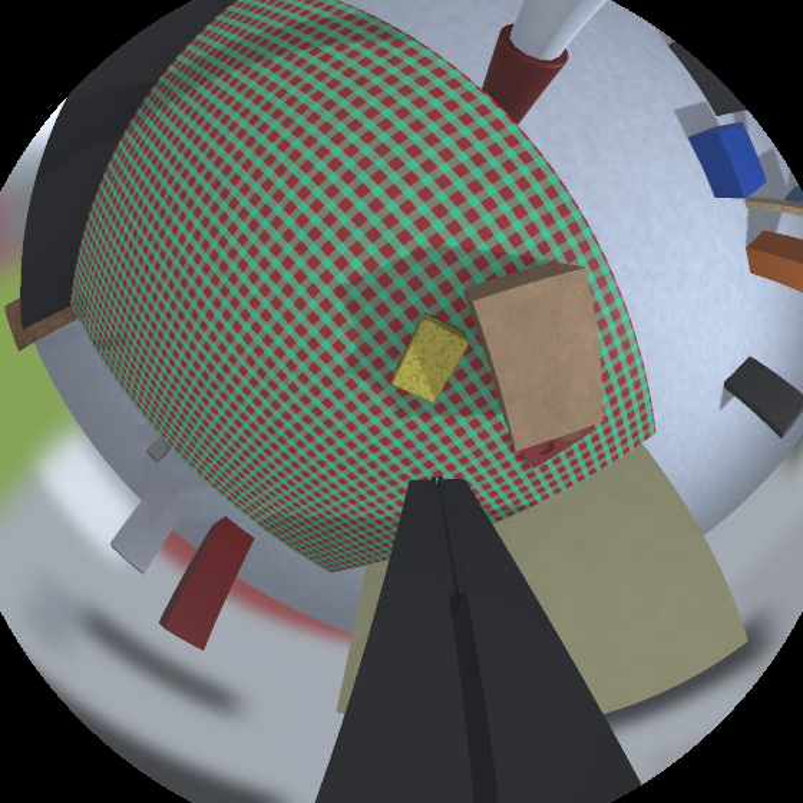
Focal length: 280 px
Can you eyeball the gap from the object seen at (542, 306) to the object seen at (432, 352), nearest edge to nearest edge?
About 0.014 m

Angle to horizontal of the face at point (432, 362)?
About 0 degrees

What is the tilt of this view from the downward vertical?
About 31 degrees

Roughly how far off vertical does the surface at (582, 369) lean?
About 90 degrees

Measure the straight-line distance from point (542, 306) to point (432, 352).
About 0.132 m

